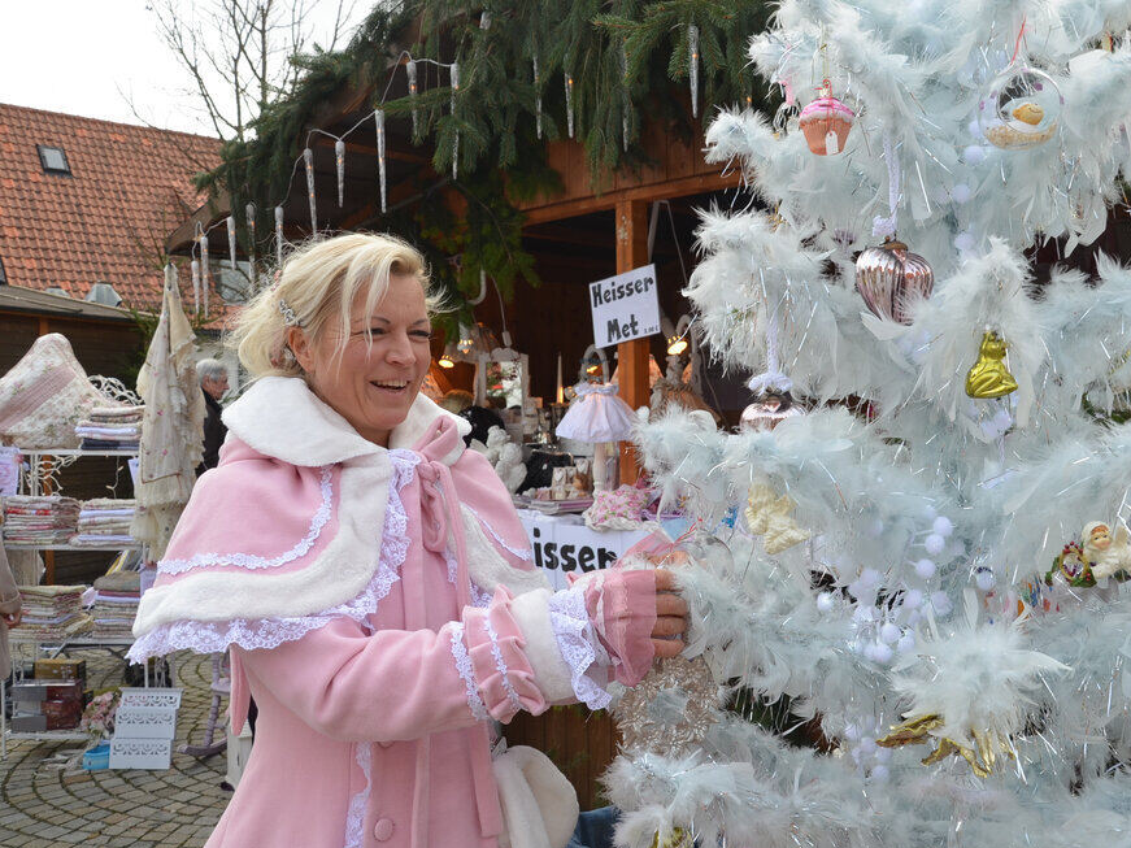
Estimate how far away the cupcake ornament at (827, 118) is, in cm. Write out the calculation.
Edges: (826, 80), (826, 155)
Physical span: about 10.6 cm
Span in pixels = 155 - 80 = 75 px
Focal length: about 910 px
Depth = focal length * physical span / span in pixels = 910 * 10.6 / 75 = 128.6 cm
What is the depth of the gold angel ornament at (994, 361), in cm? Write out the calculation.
Edges: (991, 331), (991, 399)
Physical span: about 8.2 cm
Span in pixels = 399 - 331 = 68 px
Depth = focal length * physical span / span in pixels = 910 * 8.2 / 68 = 109.7 cm
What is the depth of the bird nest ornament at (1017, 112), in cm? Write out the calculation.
Edges: (1022, 65), (1022, 149)
Physical span: about 11.0 cm
Span in pixels = 149 - 65 = 84 px
Depth = focal length * physical span / span in pixels = 910 * 11.0 / 84 = 119.2 cm
